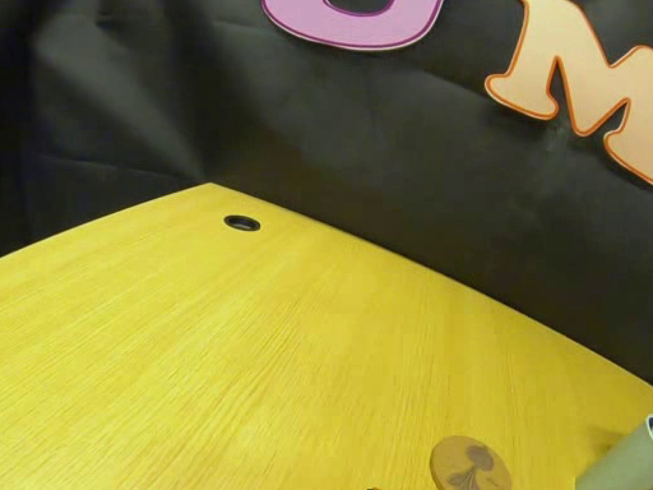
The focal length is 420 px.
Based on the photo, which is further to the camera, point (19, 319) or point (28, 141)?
point (28, 141)

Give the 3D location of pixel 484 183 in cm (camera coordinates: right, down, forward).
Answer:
(24.6, -11.9, 60.5)

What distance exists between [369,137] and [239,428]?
522mm

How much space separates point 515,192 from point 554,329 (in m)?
0.287

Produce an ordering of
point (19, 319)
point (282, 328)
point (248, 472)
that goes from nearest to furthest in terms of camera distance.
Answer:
point (248, 472)
point (19, 319)
point (282, 328)

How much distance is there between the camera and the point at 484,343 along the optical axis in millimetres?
481

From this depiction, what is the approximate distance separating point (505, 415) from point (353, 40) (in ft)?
1.956

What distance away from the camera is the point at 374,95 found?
0.595 m

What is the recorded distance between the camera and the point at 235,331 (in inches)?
13.41

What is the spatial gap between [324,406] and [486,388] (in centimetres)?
20.1

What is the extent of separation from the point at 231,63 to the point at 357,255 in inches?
16.25

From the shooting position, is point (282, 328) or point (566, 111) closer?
point (282, 328)

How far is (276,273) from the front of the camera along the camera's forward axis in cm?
46.6

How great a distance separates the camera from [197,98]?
63.4 cm

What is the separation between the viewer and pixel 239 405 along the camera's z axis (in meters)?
0.260

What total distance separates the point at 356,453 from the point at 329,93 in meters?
0.564

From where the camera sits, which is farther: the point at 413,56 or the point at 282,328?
the point at 413,56

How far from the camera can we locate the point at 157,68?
584mm

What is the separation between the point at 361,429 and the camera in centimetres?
27.5

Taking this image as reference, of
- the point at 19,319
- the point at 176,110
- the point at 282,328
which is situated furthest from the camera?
the point at 176,110

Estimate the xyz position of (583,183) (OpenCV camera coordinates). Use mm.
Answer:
(407, -136, 554)

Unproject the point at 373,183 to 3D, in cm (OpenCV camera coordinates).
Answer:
(7.6, -11.4, 65.0)

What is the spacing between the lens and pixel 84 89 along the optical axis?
0.567 metres
